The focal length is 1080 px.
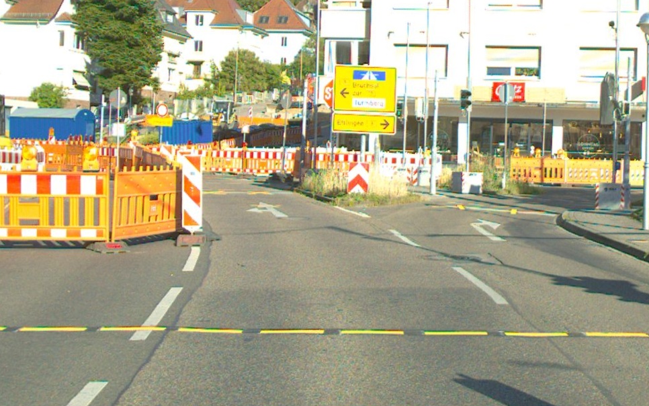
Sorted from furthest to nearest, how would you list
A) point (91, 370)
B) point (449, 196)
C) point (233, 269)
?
point (449, 196) > point (233, 269) > point (91, 370)

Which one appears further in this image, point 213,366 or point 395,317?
point 395,317

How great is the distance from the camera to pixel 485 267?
13605mm

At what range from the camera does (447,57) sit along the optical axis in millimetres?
48859

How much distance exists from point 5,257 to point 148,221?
7.41 ft

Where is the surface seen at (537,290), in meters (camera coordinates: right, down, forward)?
(2.28, 0.89, 11.54)

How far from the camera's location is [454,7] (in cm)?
4855

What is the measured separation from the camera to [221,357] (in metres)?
7.88

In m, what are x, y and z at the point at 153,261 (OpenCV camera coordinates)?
(-2.15, 0.70, 13.97)

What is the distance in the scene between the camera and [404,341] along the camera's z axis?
28.1ft

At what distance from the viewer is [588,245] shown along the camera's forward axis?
17012 mm

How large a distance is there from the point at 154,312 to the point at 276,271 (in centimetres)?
335

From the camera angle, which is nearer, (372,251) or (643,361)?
(643,361)

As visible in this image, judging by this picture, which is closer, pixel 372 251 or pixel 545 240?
pixel 372 251

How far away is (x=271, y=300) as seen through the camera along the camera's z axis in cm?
1074

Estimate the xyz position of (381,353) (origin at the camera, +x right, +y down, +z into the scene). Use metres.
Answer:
(0.43, 1.06, 8.10)

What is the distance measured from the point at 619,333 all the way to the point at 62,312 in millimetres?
4900

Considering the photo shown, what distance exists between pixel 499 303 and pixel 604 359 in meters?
2.69

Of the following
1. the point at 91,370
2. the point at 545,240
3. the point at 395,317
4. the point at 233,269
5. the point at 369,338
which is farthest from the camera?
the point at 545,240

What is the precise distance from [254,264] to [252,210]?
1045 centimetres

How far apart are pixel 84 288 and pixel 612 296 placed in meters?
5.44

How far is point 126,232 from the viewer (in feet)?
51.0

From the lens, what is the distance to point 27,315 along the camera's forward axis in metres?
9.69
